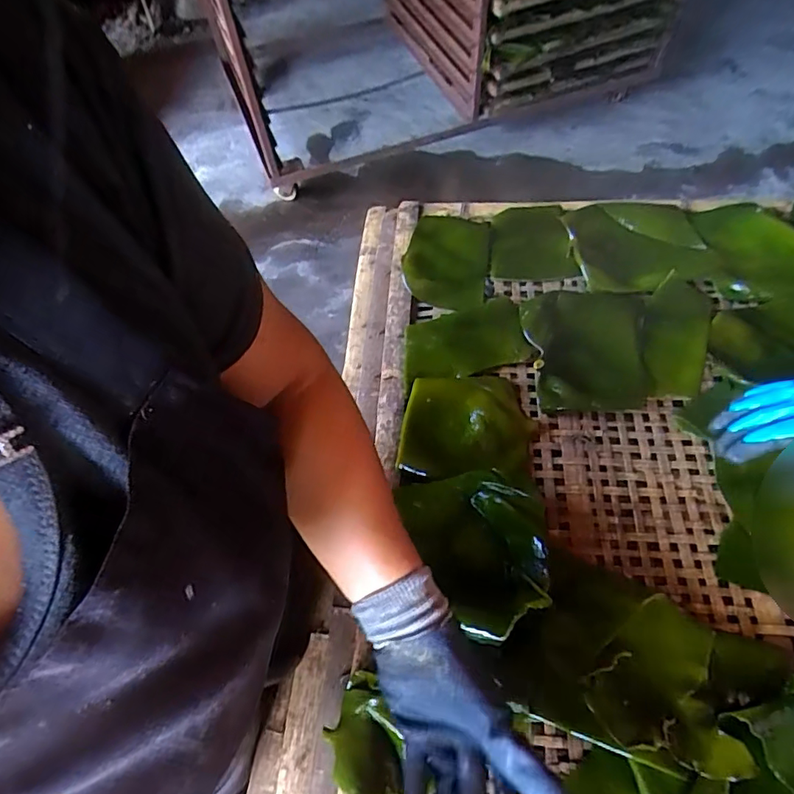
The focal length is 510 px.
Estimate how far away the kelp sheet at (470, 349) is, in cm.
69.1
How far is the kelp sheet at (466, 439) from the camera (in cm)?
63.1
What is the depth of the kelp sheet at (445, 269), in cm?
79.6
